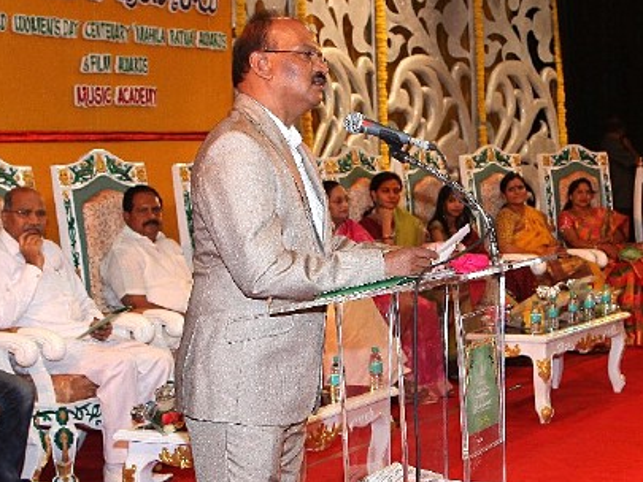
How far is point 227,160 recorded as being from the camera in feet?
7.91

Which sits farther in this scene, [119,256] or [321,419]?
[119,256]

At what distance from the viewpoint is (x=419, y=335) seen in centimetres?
240

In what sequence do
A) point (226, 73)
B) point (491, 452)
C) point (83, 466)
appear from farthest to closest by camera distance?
point (226, 73), point (83, 466), point (491, 452)

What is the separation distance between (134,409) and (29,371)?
605mm

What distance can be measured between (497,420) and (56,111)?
3.59 m

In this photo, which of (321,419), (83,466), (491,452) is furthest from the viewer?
(83,466)

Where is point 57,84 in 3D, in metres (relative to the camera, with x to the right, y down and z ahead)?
(-1.05, -0.62, 5.85)

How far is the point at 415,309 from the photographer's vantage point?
7.63ft

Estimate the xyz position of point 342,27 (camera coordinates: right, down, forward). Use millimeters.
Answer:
(116, -1139, 7683)

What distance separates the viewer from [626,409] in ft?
19.5

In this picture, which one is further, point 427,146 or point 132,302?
point 132,302

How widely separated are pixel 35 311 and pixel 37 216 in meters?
0.33

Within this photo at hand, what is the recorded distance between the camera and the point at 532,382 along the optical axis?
6.49 meters

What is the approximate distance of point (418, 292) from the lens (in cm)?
227

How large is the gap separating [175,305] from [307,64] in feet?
10.1

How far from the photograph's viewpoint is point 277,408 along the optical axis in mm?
2469

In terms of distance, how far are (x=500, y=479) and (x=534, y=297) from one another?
11.0 ft

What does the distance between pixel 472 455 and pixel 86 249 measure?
320 cm

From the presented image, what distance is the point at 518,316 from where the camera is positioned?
586cm

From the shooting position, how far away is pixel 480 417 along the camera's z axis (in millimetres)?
2558

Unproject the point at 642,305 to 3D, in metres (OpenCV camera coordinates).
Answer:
(1.73, 0.35, 7.55)

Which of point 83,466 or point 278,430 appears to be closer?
point 278,430
